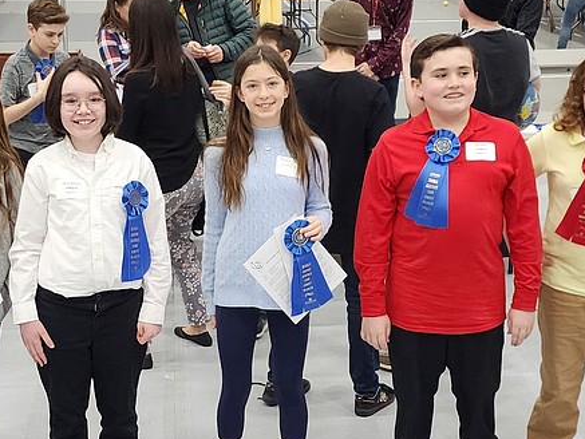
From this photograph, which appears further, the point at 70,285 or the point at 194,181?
the point at 194,181

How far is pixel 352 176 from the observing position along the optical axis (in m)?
4.03

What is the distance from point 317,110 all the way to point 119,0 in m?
1.52

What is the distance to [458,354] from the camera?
3299mm

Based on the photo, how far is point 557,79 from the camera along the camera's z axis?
1104cm

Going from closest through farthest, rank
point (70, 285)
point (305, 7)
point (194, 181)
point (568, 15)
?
point (70, 285)
point (194, 181)
point (568, 15)
point (305, 7)

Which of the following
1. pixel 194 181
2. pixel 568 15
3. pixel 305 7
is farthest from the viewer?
pixel 305 7

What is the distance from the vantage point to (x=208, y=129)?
4.87m

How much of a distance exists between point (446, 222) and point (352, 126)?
0.91 m

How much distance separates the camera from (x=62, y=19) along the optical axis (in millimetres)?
4689

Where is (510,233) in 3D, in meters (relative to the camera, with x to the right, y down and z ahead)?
(0.64, 0.04, 3.24)

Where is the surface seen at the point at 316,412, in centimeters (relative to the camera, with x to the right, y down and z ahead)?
(10, 76, 428)

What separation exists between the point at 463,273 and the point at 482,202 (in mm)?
218

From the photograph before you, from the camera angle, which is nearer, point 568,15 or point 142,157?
point 142,157

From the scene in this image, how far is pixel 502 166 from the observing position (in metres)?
3.15

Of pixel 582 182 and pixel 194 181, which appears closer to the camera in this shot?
pixel 582 182

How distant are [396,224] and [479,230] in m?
0.25

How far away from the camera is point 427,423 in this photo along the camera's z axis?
3.43 metres

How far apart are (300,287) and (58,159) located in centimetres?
81

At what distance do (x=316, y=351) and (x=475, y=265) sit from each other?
5.86ft

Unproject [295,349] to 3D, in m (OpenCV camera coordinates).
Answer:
(0.01, 0.41, 3.37)

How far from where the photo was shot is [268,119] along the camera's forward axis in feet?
11.0

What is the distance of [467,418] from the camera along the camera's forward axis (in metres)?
3.40
